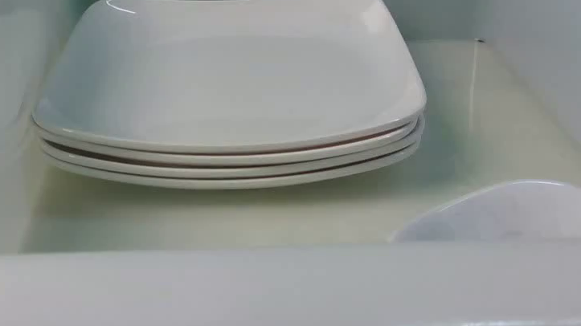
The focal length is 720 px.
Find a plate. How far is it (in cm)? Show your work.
Position in the image: (256, 75)
Edges: (47, 80), (414, 66)
Span in pixels = sqrt((414 - 47)**2 + (80 - 66)**2) = 367 px
Physical span ~ 23.3 cm
Distance from the camera = focal length * physical span / span in pixels = 720 * 23.3 / 367 = 45.7 cm
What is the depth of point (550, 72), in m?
0.495
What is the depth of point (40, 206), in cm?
43.7
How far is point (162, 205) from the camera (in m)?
0.429
